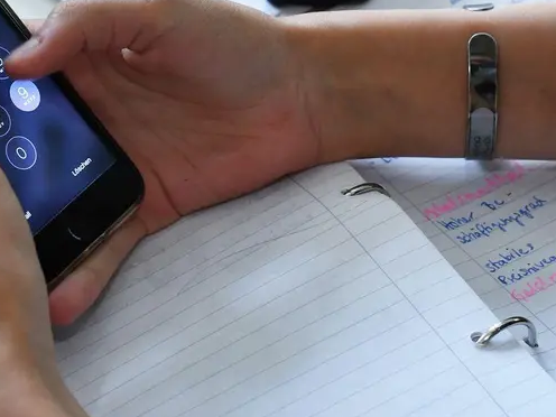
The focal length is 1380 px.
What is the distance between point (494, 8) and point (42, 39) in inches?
9.4

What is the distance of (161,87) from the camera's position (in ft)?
2.24

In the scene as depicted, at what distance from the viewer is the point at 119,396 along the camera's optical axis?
23.4 inches

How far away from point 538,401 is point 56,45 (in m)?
0.27

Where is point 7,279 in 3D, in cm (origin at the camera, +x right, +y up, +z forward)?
(-11, -3, 56)

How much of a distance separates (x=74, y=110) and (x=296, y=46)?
4.6 inches

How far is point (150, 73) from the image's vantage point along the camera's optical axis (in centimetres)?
68

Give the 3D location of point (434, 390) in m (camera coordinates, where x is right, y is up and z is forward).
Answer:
(0.07, -0.08, 0.59)

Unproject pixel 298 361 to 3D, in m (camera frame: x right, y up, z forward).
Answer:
(0.01, -0.07, 0.60)

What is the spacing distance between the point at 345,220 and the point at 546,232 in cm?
10

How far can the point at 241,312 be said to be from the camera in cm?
62

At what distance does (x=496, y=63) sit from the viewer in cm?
69

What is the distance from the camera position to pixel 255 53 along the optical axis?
67 cm

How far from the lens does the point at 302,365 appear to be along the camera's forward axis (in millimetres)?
598

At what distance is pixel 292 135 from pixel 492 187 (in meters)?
0.11

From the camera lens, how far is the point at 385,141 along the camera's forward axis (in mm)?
692

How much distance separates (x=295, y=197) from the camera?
67cm
